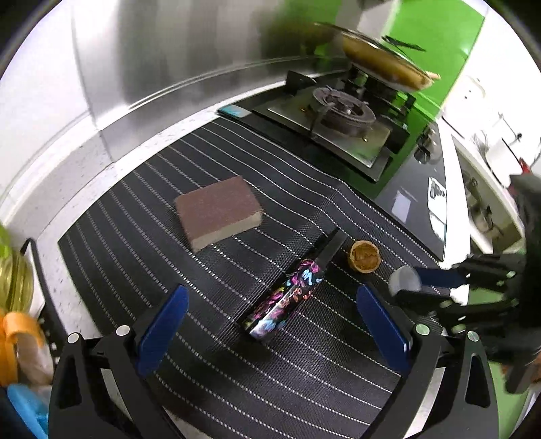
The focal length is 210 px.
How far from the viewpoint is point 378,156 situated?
288mm

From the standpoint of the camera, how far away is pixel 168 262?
6.69 inches

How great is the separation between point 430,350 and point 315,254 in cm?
13.3

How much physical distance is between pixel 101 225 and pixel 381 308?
0.259 meters

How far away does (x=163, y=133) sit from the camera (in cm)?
25.6

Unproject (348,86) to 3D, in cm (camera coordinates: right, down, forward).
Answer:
(22.3, -41.9, 47.9)

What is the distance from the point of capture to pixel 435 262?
0.720 ft

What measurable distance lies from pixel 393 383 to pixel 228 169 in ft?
0.986

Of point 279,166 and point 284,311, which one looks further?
point 279,166

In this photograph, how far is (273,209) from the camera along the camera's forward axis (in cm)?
21.6

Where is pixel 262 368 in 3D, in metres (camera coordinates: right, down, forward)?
(-0.008, 0.112, 0.139)

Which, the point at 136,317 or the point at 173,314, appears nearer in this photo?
the point at 173,314

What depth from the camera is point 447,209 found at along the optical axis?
11.20 inches

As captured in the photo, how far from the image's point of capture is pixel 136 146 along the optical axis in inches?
9.27

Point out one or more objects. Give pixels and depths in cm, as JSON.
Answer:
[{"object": "lid", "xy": [404, 279], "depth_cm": 15.4}]

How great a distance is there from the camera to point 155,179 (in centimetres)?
21.3

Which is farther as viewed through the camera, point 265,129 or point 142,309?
point 265,129

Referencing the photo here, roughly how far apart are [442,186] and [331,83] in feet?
1.300
